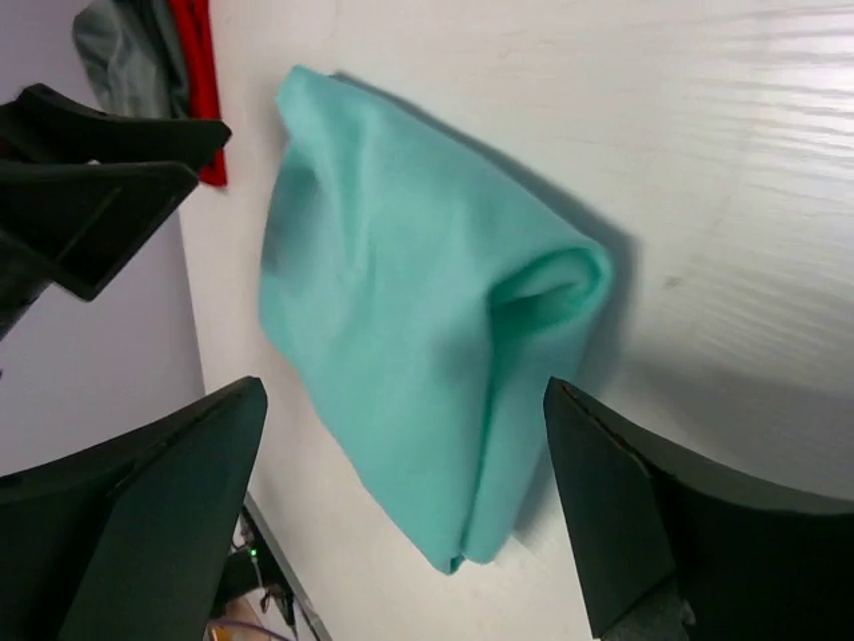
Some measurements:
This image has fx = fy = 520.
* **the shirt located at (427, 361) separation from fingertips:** 6.0 cm.
